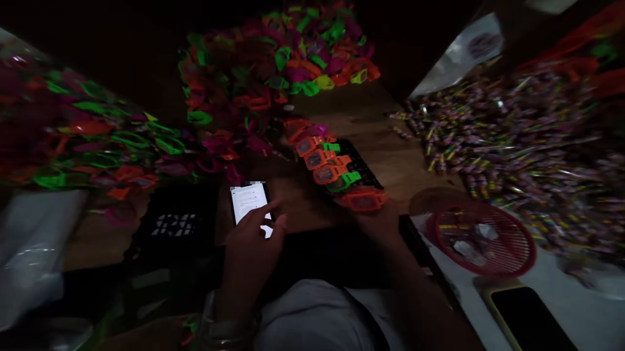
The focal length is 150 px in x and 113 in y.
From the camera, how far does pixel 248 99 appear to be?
1.286ft

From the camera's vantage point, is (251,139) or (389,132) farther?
(389,132)

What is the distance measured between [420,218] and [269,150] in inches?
14.16

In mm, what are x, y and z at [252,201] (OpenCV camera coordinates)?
(-108, 67, 302)

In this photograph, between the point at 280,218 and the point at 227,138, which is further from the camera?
the point at 227,138

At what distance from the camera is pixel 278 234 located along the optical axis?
0.646 feet

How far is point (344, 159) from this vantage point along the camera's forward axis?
224mm

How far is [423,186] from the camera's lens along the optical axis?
30.6cm

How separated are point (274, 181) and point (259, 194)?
4.6 cm

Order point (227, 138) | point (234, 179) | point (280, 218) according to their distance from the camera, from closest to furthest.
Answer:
1. point (280, 218)
2. point (234, 179)
3. point (227, 138)

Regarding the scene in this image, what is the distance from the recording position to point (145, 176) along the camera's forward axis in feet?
1.104

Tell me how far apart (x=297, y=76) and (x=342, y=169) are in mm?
392

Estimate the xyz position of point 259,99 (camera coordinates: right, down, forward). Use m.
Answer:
(-0.124, -0.266, 0.399)

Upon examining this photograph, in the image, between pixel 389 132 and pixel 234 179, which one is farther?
pixel 389 132

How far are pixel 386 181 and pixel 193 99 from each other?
0.526 meters

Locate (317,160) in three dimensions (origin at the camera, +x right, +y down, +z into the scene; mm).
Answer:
(15, -32, 230)

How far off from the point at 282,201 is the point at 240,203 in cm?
8.1

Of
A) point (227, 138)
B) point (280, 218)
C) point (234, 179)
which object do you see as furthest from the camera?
point (227, 138)

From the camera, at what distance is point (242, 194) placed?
0.311 metres

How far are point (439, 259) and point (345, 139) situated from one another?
1.140 ft

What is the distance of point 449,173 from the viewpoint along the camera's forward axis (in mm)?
315

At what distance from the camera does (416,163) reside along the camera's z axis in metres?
0.326

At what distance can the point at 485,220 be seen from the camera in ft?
0.950
